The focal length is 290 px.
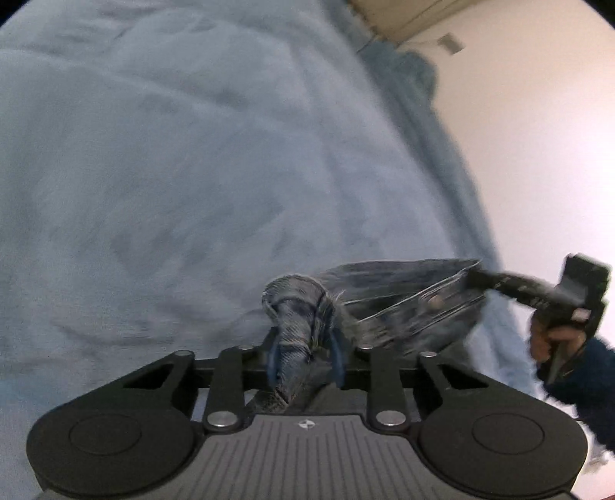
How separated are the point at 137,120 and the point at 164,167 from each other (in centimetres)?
6.1

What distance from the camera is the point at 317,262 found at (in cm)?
30.0

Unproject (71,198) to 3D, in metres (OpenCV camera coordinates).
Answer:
(-0.173, -0.052, 0.148)

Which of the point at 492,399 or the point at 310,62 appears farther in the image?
the point at 310,62

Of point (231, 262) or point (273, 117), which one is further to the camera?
point (273, 117)

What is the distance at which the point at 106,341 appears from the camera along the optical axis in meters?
0.148

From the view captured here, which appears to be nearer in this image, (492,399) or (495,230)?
(492,399)

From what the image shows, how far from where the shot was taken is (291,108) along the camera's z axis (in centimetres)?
36.2

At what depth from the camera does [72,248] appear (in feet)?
0.472

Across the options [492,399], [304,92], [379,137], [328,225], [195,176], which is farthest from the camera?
[379,137]

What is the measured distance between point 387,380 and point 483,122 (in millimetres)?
1403

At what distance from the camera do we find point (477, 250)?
887 mm

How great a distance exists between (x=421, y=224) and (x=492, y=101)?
1100 mm

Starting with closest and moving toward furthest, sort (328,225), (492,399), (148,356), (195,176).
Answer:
(492,399), (148,356), (195,176), (328,225)

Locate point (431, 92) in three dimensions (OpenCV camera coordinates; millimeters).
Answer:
(612, -895, 1146)

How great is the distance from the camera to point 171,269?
0.649 feet

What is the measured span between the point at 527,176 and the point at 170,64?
4.101ft

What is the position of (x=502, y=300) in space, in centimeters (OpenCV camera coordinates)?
(66.3, 10.8, 82.1)

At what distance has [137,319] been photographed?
0.554ft

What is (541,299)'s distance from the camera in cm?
24.5

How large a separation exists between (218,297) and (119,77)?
25.5cm

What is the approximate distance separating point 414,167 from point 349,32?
3.116 feet

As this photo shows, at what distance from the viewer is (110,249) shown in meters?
0.166
